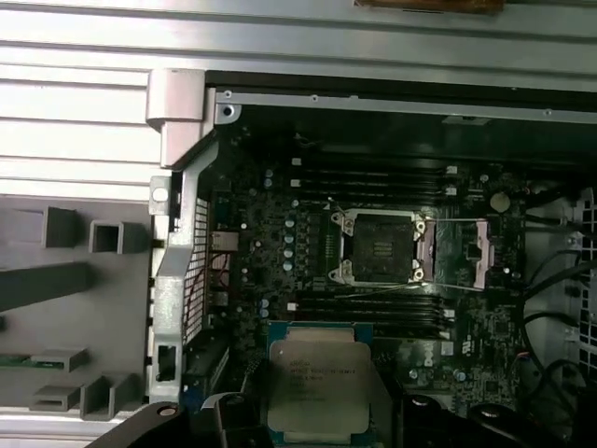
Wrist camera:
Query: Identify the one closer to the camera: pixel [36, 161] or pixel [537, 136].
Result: pixel [537, 136]
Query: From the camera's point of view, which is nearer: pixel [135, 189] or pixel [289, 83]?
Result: pixel [289, 83]
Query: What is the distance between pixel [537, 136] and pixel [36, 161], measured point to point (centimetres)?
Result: 46.2
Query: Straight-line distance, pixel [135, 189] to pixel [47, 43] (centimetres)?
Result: 17.8
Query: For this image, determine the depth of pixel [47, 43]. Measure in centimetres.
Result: 37.9
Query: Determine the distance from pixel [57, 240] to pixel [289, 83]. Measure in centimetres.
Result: 27.6
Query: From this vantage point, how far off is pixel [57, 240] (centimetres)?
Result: 34.6
